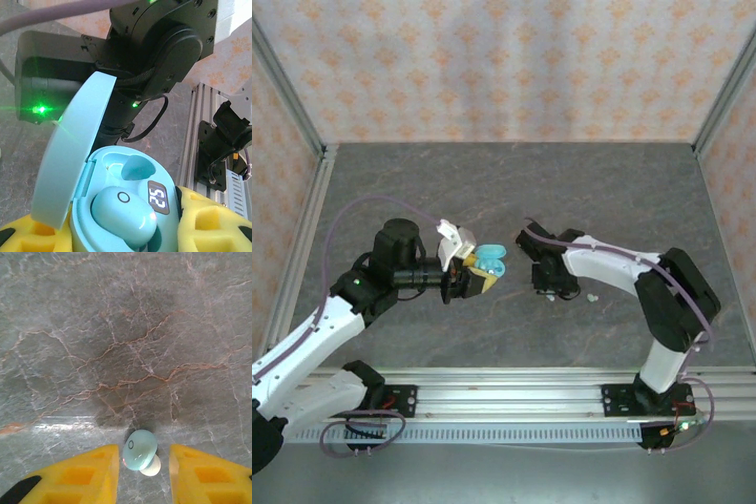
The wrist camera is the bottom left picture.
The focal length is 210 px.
40 millimeters of clearance, enough for the pale blue earbud near (140, 450)? (yes/no)
Yes
What depth does the camera see the pale blue earbud near (140, 450) at in mm?
101
